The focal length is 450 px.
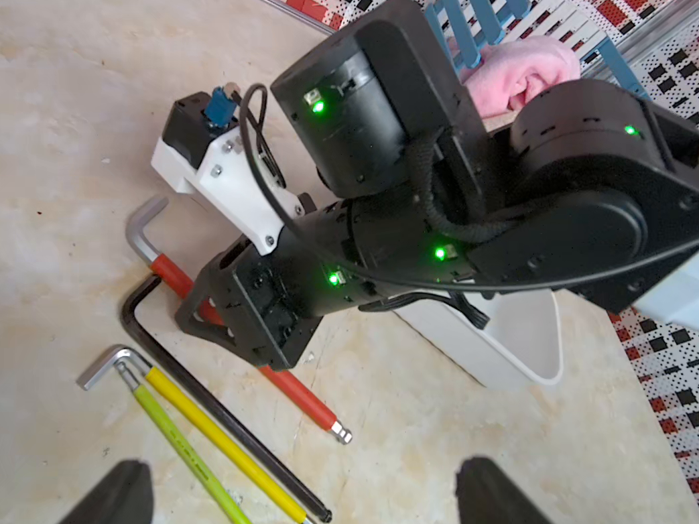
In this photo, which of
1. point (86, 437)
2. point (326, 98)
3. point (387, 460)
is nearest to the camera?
point (326, 98)

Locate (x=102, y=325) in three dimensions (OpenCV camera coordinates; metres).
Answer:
(-0.164, 0.039, 0.283)

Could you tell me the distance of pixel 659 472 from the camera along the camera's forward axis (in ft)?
2.263

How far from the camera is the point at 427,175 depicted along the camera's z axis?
0.188 metres

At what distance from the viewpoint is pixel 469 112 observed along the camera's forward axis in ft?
0.661

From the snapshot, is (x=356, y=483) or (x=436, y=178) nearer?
(x=436, y=178)

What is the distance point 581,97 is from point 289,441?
0.274m

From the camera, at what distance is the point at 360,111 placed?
18.1 centimetres

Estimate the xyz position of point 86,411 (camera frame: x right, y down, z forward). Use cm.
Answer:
(-15.8, 8.4, 25.8)

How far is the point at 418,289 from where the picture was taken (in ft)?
0.718

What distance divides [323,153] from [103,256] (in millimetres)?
200

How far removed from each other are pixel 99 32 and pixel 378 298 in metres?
0.360

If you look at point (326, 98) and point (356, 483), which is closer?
point (326, 98)

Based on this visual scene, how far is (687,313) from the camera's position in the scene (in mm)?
196

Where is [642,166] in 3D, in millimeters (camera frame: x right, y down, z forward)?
(101, -32, 170)

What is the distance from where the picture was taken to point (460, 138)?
0.184m

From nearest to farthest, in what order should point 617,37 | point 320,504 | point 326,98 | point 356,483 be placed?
point 326,98 → point 320,504 → point 356,483 → point 617,37

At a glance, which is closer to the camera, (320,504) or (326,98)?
(326,98)

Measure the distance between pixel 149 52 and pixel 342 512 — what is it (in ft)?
1.373

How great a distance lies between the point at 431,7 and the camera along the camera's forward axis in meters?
0.691

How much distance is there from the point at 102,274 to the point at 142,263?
30 millimetres

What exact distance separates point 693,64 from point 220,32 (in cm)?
77.9

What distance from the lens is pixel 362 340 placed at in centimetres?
43.0
